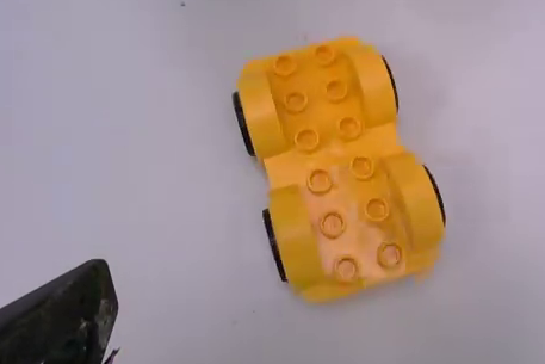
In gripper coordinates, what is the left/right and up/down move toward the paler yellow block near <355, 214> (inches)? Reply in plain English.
It's 0.2 in to the right and 1.3 in down in the gripper's frame.
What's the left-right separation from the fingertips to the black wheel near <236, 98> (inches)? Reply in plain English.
Something like 1.6 in to the left.
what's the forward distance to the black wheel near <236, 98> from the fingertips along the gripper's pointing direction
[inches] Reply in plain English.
It's 3.7 in.
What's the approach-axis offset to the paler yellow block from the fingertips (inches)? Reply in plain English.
Around 2.5 in forward.
